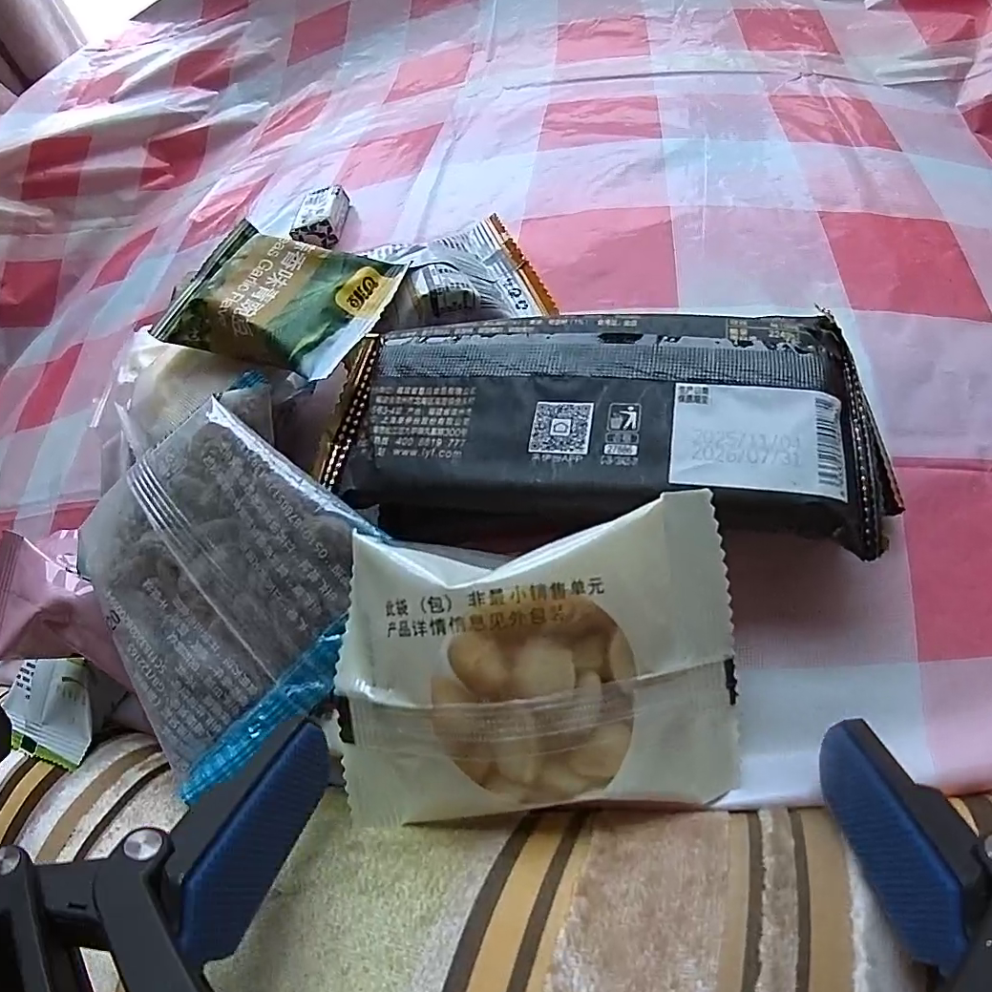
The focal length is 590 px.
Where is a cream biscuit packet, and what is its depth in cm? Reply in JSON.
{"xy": [538, 664], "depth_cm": 10.3}
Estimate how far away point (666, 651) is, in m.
0.109
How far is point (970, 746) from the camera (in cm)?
10.9
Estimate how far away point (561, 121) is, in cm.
22.6
